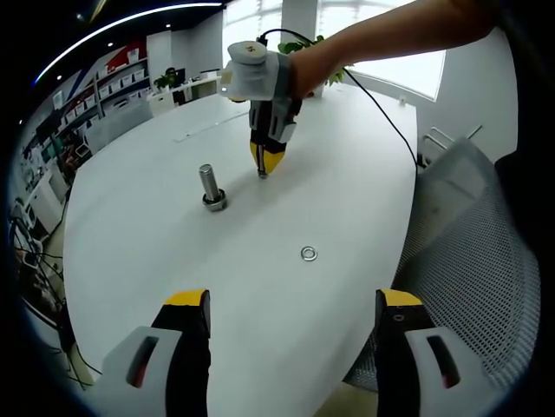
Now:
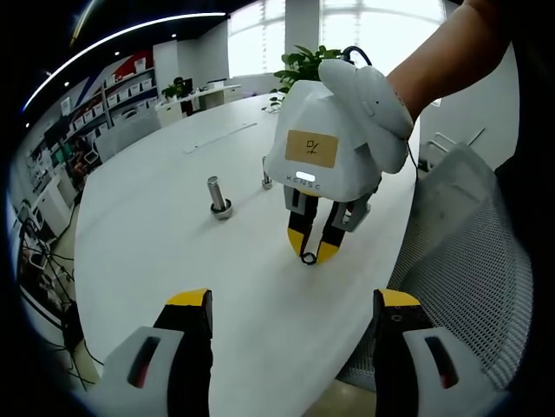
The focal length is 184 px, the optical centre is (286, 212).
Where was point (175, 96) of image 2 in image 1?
[167, 87]
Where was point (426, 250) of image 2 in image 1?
[429, 245]
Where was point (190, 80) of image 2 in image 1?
[183, 70]
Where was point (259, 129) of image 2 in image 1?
hidden
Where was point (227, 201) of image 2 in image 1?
[221, 191]
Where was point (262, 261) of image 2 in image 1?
[259, 257]
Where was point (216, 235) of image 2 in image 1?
[208, 228]
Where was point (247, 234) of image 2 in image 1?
[242, 227]
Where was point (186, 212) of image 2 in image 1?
[176, 203]
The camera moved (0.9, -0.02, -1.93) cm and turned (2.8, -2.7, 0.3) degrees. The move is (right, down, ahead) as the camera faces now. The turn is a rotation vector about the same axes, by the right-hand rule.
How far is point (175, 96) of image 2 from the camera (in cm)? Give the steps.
Match in image 1: (167, 87)
Lens distortion: too large to triangulate
Estimated depth: about 225.9 cm
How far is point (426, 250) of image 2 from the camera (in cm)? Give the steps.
Match in image 1: (429, 245)
Lens distortion: too large to triangulate
Estimated depth: about 20.8 cm
